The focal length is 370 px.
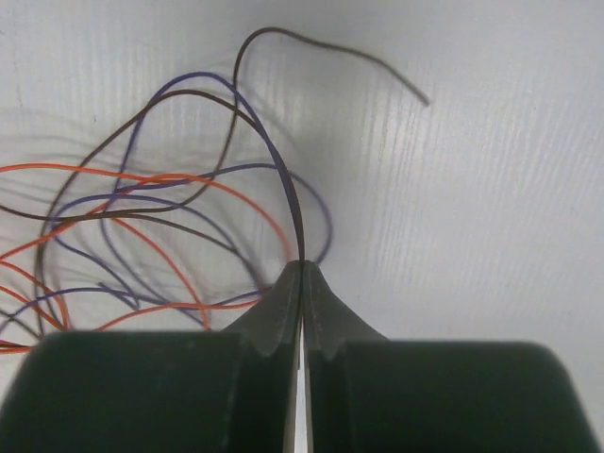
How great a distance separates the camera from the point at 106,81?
158mm

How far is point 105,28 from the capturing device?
0.151 meters

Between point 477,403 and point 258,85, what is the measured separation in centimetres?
15.0

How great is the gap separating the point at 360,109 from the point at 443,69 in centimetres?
3.6

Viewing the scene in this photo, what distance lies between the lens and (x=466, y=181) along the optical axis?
0.163 m

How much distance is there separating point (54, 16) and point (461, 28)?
16.5cm

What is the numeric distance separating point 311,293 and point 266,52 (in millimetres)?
103

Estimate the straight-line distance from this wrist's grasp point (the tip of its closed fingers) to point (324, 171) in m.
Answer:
0.048

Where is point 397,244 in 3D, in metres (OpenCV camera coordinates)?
(0.045, 0.006, 0.174)

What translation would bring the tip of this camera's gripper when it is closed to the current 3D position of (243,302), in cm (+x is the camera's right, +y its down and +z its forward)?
(-2.9, 1.9, 3.9)

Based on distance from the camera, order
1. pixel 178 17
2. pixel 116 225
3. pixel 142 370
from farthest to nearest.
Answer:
pixel 116 225
pixel 178 17
pixel 142 370

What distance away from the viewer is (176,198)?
0.173 metres

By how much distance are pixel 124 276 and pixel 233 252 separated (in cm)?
6.0

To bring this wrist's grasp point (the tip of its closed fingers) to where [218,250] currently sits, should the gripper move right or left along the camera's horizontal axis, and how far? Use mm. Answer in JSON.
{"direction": "left", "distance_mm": 40}

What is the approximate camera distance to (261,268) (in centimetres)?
18.2

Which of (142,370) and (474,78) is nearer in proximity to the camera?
(142,370)

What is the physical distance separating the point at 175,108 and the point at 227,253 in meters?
0.070

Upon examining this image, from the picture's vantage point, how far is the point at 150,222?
17.7 centimetres

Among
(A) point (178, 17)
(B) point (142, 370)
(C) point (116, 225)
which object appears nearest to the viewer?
(B) point (142, 370)

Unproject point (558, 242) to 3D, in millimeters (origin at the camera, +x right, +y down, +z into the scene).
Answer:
(119, 5, 169)

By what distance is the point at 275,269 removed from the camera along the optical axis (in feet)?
0.597

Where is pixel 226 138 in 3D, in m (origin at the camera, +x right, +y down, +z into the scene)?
(-0.034, -0.041, 0.163)

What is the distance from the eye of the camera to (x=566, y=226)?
0.167m

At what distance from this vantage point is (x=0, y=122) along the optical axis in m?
0.166

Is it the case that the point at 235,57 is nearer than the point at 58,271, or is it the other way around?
the point at 235,57

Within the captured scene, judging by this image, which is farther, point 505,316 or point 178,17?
point 505,316

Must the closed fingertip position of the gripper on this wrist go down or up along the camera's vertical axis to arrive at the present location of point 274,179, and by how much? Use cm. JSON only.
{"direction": "up", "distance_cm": 4.1}
